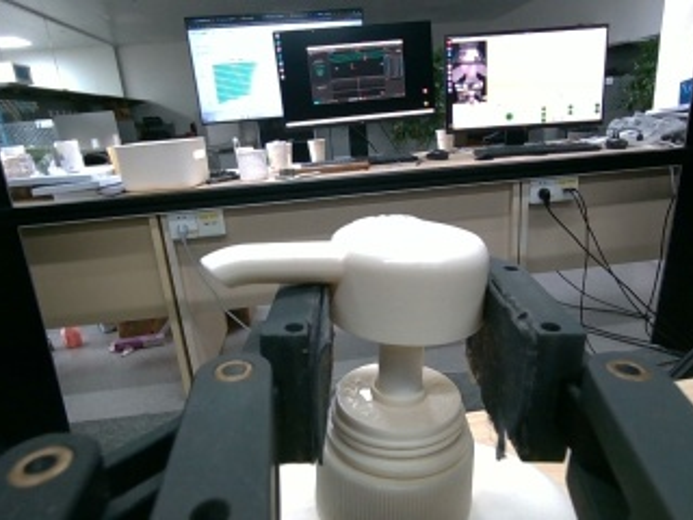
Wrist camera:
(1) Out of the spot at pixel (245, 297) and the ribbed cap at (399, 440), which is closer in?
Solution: The ribbed cap at (399, 440)
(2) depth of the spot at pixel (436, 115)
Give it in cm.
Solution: 179.9 cm
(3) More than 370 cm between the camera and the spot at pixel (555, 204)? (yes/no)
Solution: No
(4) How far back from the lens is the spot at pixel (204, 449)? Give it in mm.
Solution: 56 mm
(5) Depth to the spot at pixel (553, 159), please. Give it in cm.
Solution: 105.6 cm
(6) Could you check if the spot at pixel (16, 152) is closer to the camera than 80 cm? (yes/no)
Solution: No
